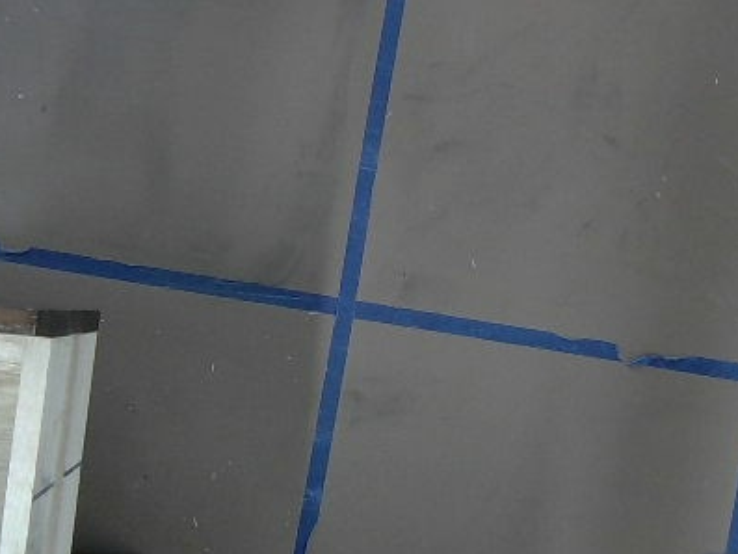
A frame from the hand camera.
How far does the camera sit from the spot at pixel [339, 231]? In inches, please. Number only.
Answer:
18.6
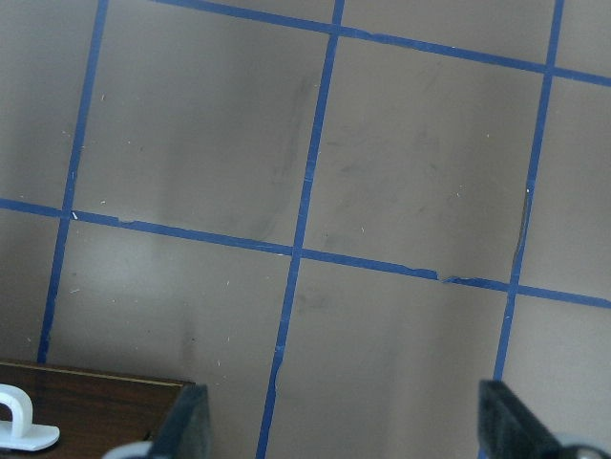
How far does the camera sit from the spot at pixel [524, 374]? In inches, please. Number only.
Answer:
19.1
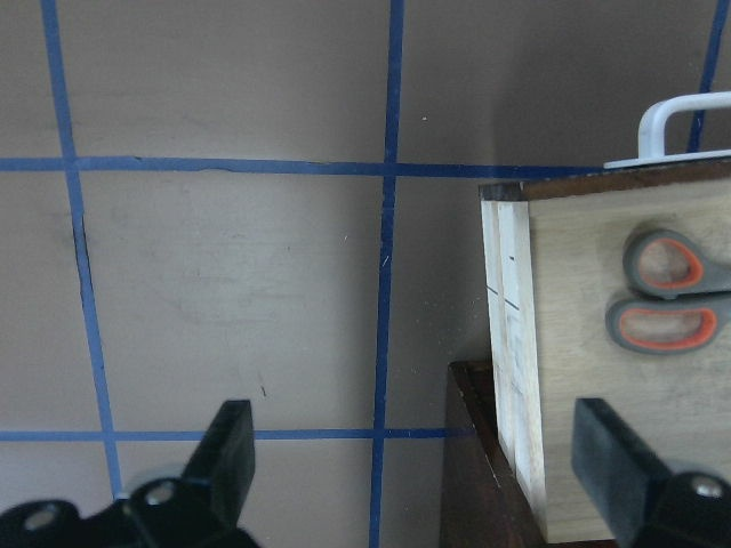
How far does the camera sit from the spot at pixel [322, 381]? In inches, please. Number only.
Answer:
18.3
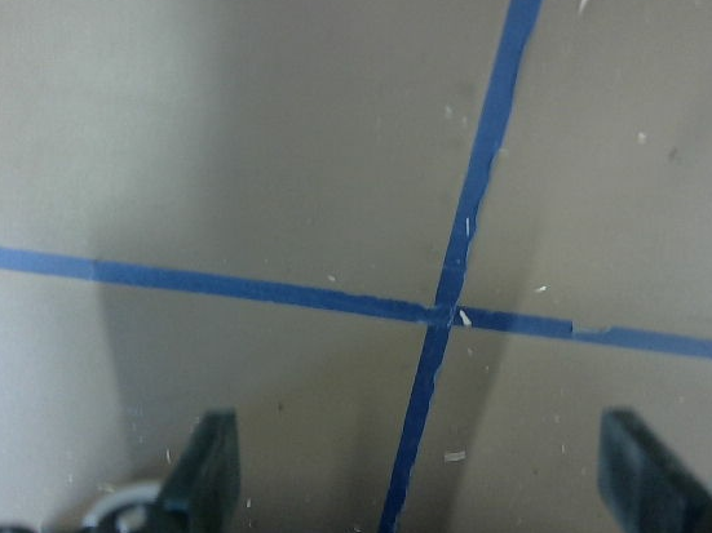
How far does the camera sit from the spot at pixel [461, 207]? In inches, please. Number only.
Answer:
8.9
